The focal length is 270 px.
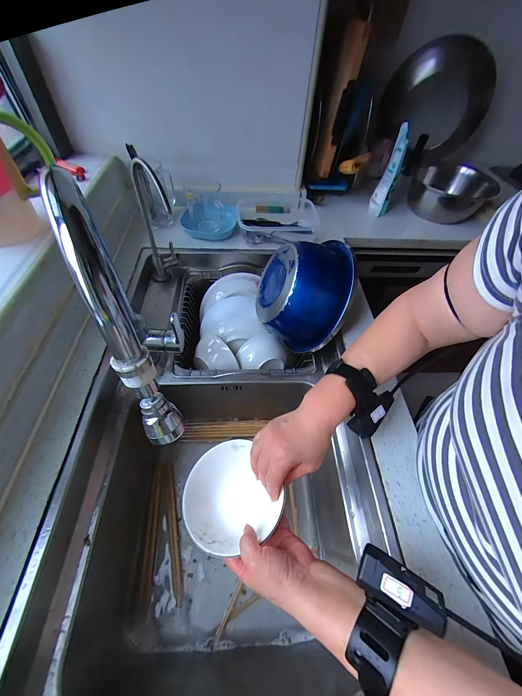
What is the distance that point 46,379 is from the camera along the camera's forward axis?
1.331 ft

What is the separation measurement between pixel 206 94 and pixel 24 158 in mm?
402

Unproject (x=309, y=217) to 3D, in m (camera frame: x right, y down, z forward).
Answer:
(0.134, -0.362, 0.735)

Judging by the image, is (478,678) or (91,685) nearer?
(478,678)

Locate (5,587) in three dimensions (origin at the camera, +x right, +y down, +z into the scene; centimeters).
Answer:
(-27.8, 26.1, 28.8)

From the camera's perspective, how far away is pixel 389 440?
403 mm

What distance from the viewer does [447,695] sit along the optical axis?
0.634ft

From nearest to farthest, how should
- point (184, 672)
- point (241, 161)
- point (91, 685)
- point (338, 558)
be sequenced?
point (91, 685)
point (184, 672)
point (338, 558)
point (241, 161)

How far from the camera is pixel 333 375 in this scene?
1.149 ft

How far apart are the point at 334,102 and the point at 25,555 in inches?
41.84

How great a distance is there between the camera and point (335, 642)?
0.235 meters

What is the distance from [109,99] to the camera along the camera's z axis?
1.932 feet

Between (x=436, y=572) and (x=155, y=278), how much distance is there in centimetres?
70.5

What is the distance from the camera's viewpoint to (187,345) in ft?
1.883

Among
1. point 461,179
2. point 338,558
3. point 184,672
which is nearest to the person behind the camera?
point 184,672

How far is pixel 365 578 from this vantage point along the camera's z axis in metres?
0.244

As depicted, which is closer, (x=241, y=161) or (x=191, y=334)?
(x=191, y=334)

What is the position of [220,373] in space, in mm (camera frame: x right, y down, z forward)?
(-78, 49, 515)

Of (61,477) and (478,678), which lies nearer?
(478,678)

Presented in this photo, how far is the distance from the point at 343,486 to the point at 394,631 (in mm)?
205

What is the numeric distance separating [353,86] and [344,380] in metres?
0.686

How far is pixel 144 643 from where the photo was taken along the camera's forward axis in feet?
1.371

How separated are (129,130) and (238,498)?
843mm
